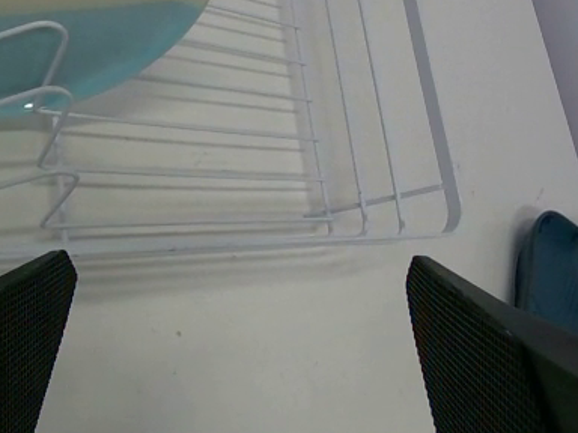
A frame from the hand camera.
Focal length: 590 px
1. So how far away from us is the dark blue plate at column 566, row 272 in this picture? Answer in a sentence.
Along the camera's viewing axis, the dark blue plate at column 566, row 272 is 62.8 cm out.
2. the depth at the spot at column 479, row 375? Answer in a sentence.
From the viewpoint of this photo, the spot at column 479, row 375 is 10.4 cm away.
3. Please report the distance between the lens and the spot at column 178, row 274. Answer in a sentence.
From where the picture was taken, the spot at column 178, row 274 is about 35.8 cm away.
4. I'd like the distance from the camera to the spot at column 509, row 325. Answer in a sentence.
The spot at column 509, row 325 is at a depth of 9.9 cm.
